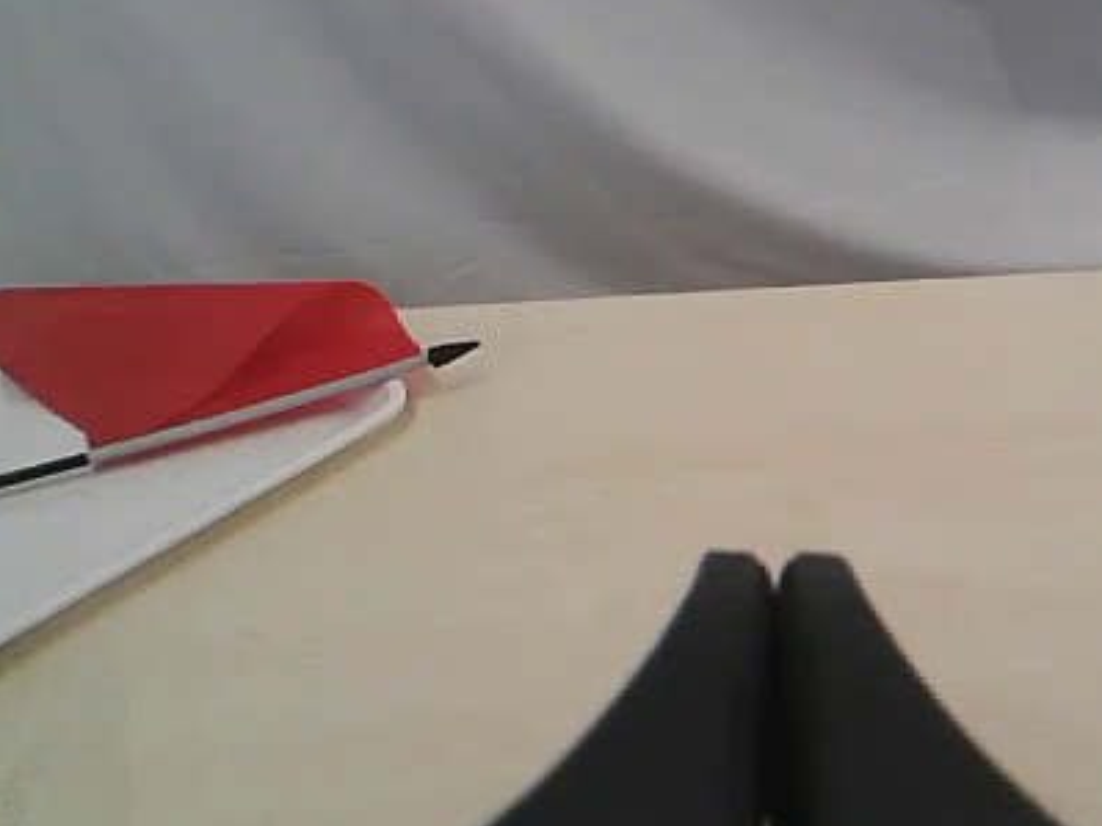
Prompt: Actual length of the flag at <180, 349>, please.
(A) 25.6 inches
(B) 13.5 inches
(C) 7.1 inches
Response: C

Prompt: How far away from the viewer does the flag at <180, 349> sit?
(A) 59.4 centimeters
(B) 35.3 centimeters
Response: A

